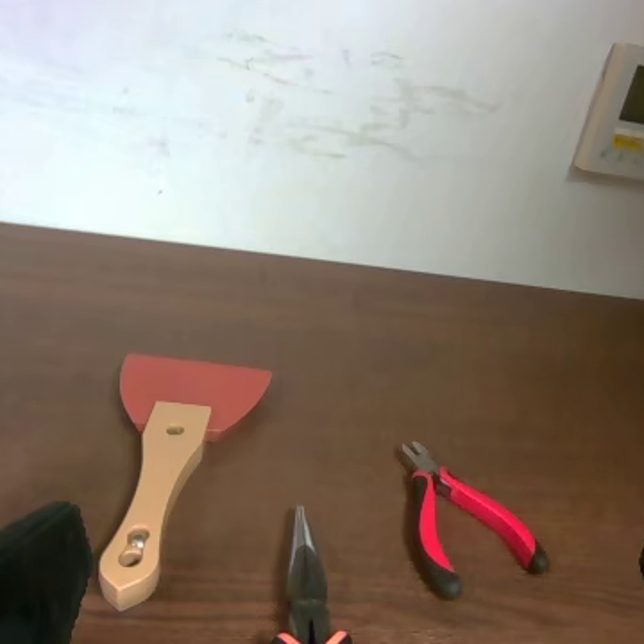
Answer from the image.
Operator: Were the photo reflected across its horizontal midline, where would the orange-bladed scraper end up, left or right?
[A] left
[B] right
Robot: A
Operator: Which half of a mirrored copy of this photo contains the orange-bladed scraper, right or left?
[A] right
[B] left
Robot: A
